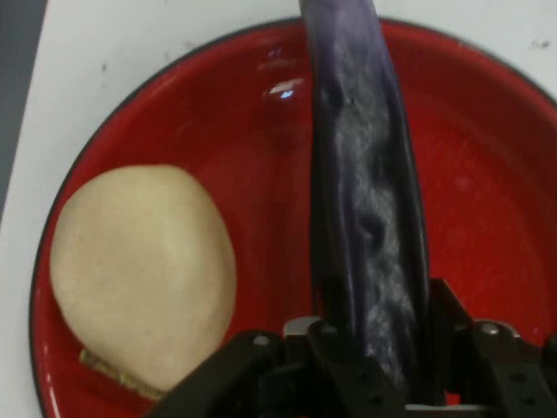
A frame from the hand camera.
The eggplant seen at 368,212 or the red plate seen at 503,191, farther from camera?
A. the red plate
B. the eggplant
A.
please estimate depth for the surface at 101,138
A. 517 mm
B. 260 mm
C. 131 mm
B.
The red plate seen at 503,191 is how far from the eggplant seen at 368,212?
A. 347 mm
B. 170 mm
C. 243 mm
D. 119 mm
D.
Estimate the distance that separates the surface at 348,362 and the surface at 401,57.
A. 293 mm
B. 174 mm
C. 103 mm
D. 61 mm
B.
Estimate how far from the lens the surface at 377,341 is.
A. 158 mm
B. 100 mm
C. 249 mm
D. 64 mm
A.
